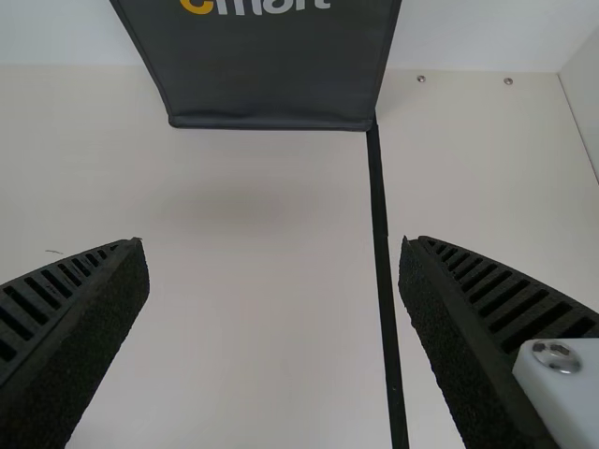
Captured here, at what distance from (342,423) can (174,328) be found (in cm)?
21.1

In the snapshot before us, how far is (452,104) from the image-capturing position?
0.56m

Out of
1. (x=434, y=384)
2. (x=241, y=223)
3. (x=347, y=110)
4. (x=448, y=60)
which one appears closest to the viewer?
(x=434, y=384)

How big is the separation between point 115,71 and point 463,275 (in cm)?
64.9

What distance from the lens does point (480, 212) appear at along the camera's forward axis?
48.4 cm

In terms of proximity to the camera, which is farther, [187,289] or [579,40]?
[579,40]

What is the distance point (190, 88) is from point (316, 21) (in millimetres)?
190

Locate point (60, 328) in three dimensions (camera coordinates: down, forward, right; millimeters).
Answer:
(21, 74, -49)

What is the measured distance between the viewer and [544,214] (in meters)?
0.48

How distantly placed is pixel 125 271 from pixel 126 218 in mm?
418

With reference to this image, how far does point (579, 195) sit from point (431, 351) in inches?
21.22

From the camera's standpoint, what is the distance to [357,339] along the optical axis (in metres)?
0.42

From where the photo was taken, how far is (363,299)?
43.6 centimetres

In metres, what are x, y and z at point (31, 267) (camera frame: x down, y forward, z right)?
(0.053, 0.450, -0.333)

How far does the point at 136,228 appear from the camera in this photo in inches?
18.54

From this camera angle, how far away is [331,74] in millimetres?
453

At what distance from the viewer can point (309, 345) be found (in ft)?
1.36

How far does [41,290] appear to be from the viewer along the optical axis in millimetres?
84

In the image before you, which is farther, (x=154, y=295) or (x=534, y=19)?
(x=534, y=19)

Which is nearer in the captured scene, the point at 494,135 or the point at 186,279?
the point at 186,279

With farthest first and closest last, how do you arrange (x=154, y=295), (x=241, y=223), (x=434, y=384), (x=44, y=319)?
1. (x=241, y=223)
2. (x=154, y=295)
3. (x=434, y=384)
4. (x=44, y=319)

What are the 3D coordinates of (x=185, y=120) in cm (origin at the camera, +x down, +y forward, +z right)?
(-15.0, 53.0, -16.6)

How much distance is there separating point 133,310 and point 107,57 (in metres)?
0.61
